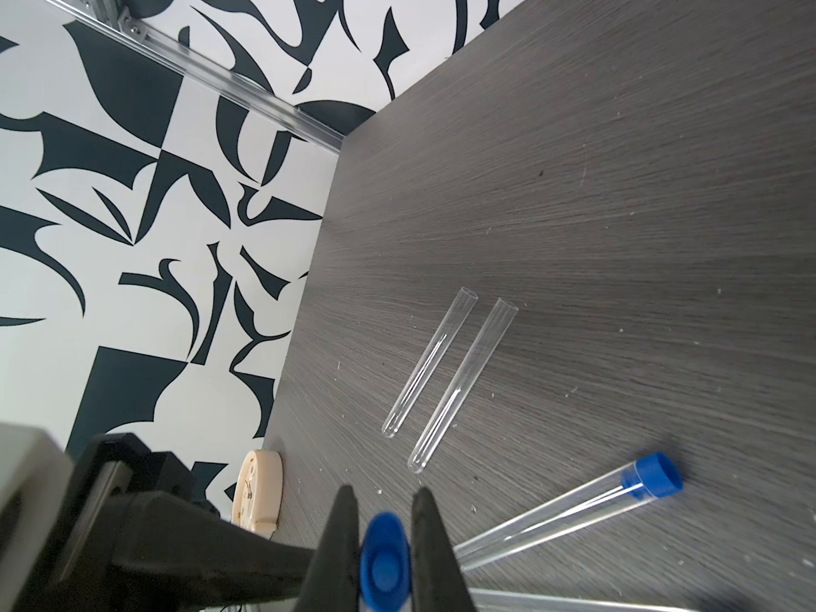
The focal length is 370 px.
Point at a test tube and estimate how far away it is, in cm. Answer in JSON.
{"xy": [504, 311], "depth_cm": 27.3}
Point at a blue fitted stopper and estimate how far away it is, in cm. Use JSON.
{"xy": [386, 549], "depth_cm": 7.4}
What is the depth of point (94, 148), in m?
0.57
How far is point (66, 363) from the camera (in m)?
0.56
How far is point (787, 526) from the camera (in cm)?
13.3
